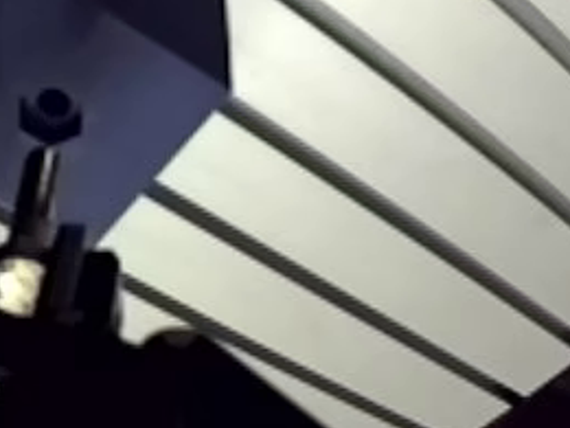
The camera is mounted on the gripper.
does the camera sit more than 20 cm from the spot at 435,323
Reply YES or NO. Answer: YES.
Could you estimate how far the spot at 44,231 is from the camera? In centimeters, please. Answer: Depth: 17.6 cm.
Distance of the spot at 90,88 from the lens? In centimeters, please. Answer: Somewhere near 22.7 cm.
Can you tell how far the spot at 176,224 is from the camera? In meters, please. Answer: 0.351 m or so.
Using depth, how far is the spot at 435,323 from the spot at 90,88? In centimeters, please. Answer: It comes to 23.2 cm.
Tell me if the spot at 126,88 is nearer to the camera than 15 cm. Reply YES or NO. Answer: NO.
